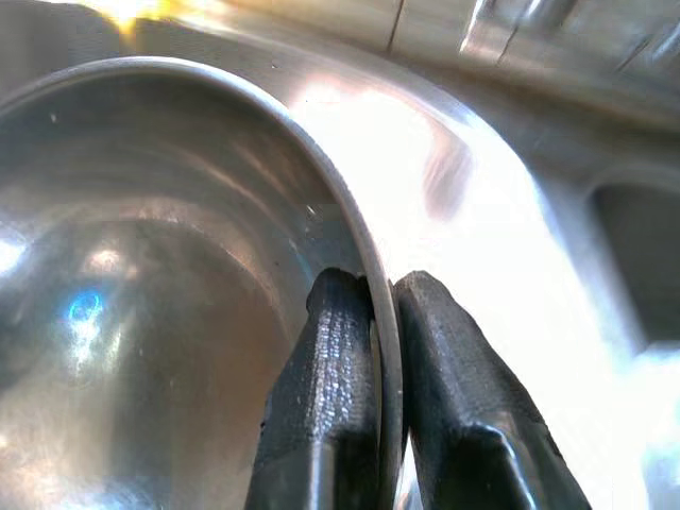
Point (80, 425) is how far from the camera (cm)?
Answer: 12.4 cm
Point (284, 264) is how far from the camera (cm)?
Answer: 12.2 cm
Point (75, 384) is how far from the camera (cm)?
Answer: 12.9 cm
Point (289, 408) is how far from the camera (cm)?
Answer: 6.2 cm
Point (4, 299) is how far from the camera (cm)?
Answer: 13.4 cm
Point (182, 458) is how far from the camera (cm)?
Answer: 11.5 cm
